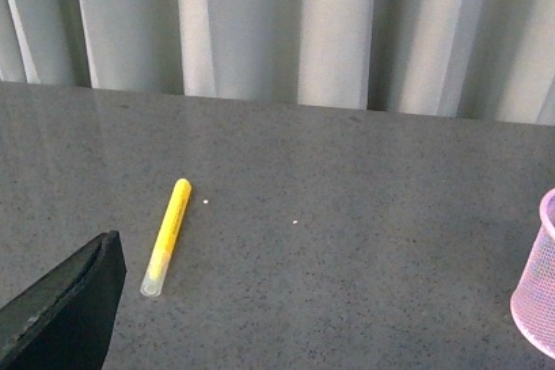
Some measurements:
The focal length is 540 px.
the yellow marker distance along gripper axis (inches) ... 10.0
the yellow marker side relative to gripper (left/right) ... left
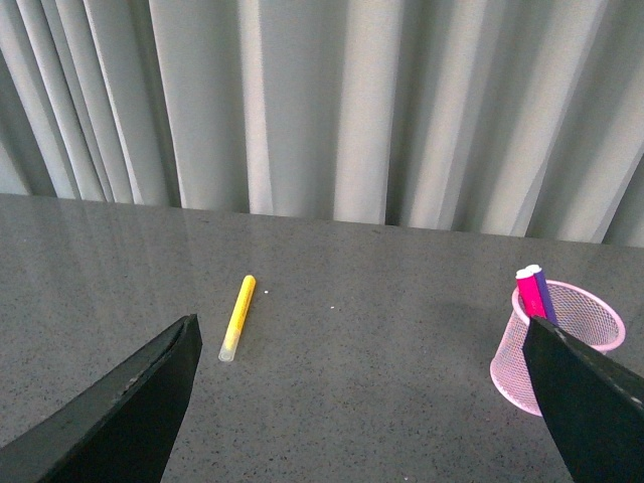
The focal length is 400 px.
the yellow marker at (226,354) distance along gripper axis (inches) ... 8.9
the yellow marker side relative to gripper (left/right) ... left
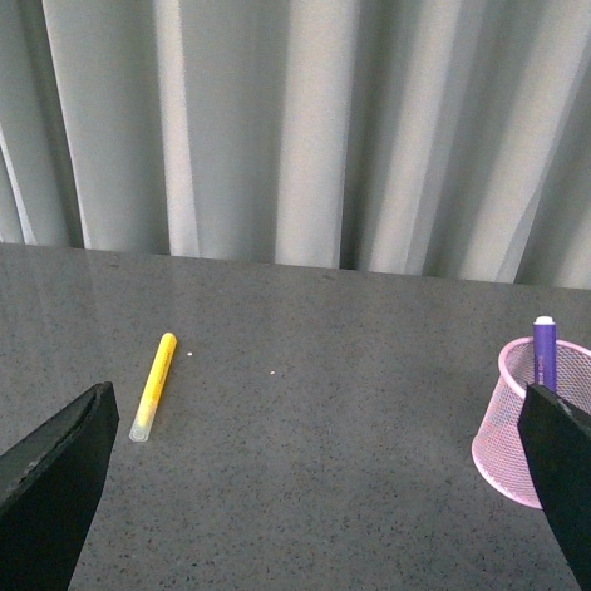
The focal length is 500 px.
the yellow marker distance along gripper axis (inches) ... 9.8
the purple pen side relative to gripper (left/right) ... right
